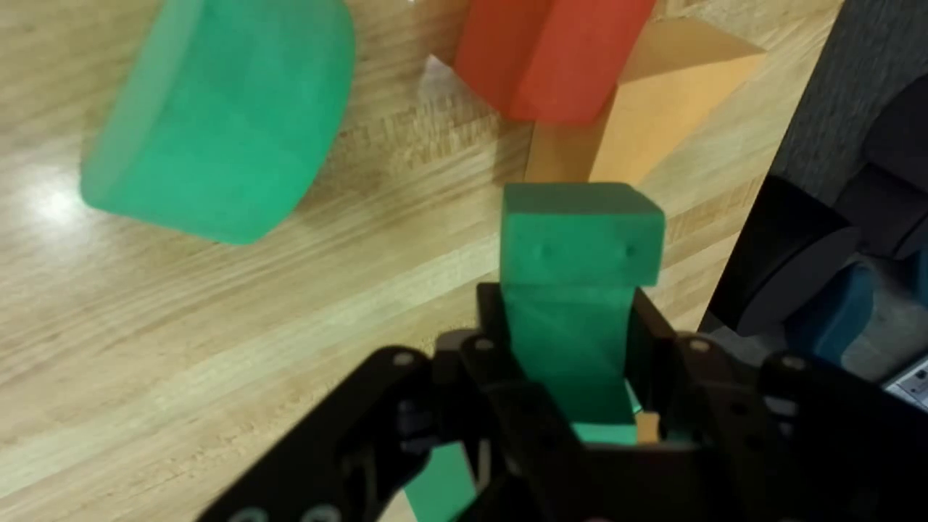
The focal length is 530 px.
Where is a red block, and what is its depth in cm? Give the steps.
Pixel: (554, 61)
Edge pixels: (452, 62), (626, 62)
Span in pixels = 626 - 452 = 174 px
True span ≈ 5.4 cm
Depth = focal length × true span / span in pixels = 530 × 5.4 / 174 = 16.4 cm
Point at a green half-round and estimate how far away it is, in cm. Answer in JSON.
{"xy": [225, 130], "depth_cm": 11.8}
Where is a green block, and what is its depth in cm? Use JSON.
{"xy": [580, 249], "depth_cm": 13.6}
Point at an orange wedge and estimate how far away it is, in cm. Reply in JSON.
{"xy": [670, 97], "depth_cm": 18.2}
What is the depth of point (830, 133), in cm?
254.2
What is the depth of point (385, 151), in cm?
18.7
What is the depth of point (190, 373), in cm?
20.9
